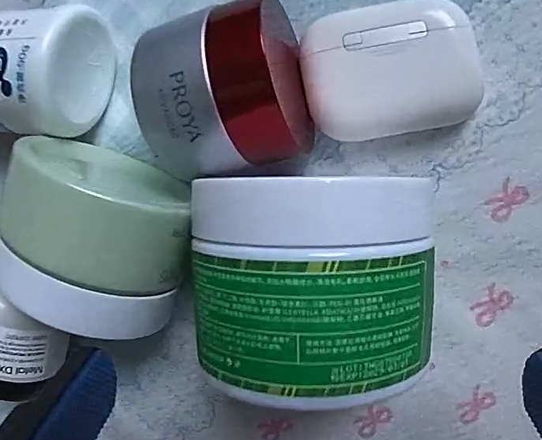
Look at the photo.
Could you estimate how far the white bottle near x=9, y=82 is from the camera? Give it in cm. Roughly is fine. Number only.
14
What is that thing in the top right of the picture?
It's a pale, rounded case that looks like an earbud case.
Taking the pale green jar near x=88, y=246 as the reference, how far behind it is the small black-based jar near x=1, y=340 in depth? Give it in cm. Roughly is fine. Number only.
2
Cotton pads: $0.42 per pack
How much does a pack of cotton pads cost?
A pack of cotton pads costs $0.42.
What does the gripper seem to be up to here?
Approaching or picking up containers
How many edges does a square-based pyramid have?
Eight edges
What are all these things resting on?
A pale cloth with pink bows
